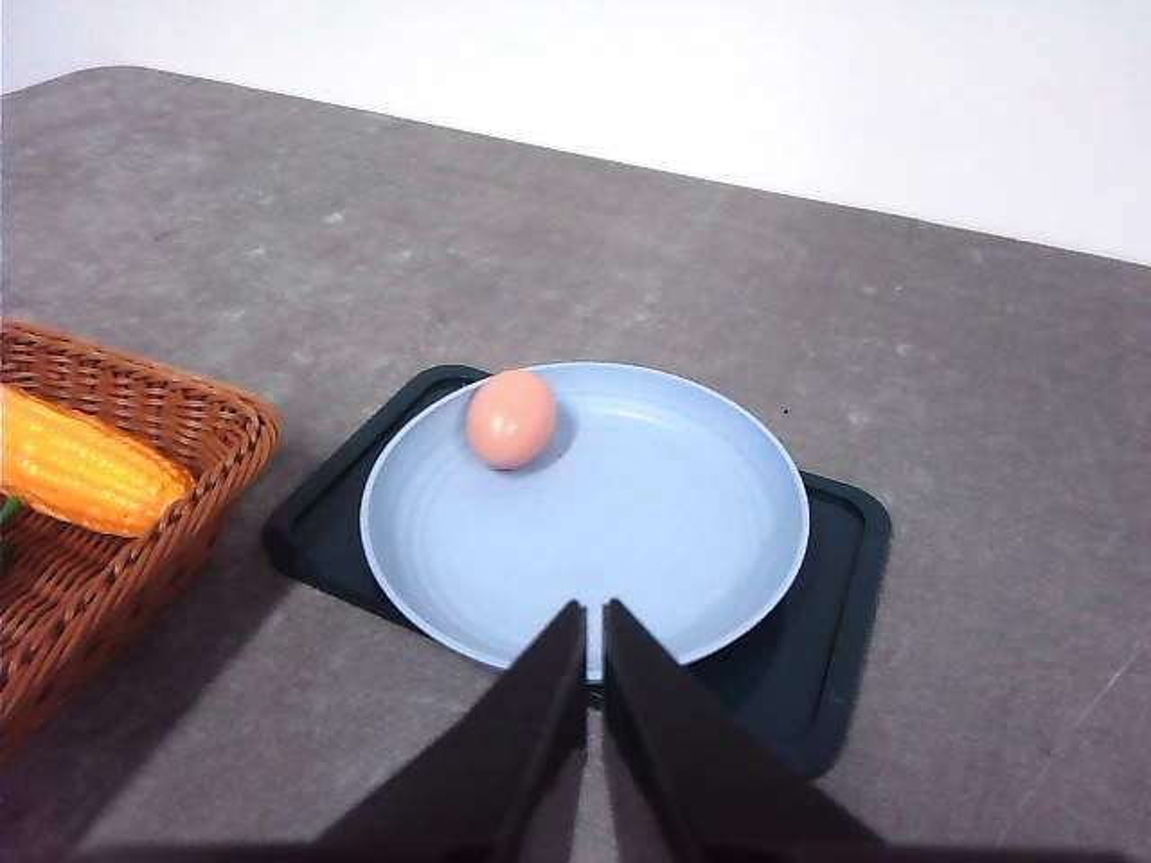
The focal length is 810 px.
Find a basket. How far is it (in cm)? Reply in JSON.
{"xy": [49, 646], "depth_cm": 26.3}
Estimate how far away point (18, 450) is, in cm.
34.6
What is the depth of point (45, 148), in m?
0.708
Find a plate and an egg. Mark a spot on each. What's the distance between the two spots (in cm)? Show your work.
Plate: at (660, 502), depth: about 39.7 cm
Egg: at (513, 405), depth: about 39.4 cm
Gap across the image: about 8.6 cm
Depth gap = 39.7 - 39.4 = 0.3 cm
Total distance = sqrt(gap across the image^2 + depth gap^2) = sqrt(8.6^2 + 0.3^2) = 8.6 cm
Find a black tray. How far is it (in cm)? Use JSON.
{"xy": [785, 682], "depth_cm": 33.0}
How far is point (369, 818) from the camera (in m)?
0.069
